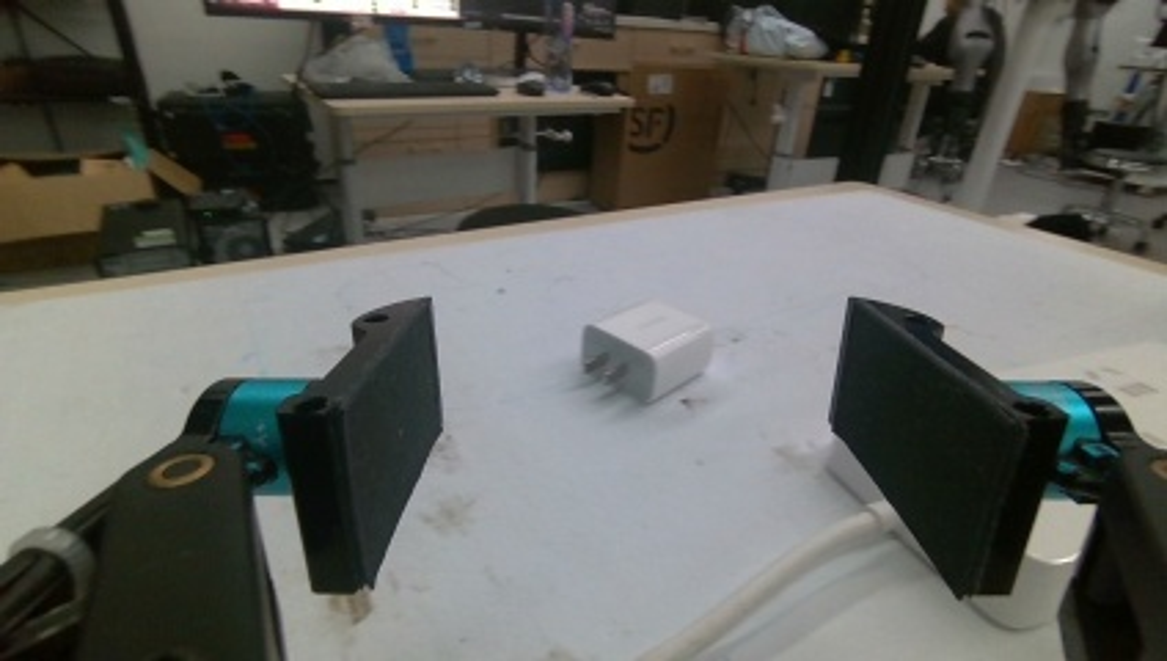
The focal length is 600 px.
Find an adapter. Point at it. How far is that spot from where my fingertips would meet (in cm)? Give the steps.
Where the fingertips would meet: pixel (638, 363), depth ~ 11.2 cm
Adapter: pixel (648, 348), depth ~ 27.3 cm
Ahead = object depth - fingertip depth = 27.3 - 11.2 = 16.1 cm
Right of the fingertips ~ 2.0 cm
Down from the fingertips ~ 0.3 cm
Straight-line distance = sqrt(ahead**2 + right**2 + down**2) = sqrt(16.1**2 + 2.0**2 + 0.3**2) = 16.2 cm
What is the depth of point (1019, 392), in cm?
7.9
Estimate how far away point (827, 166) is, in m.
2.37
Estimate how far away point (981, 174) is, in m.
2.21
